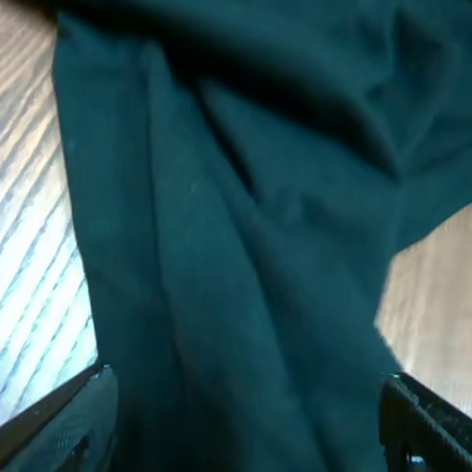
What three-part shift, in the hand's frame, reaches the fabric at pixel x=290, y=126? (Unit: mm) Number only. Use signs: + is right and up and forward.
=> [+20, +28, +143]
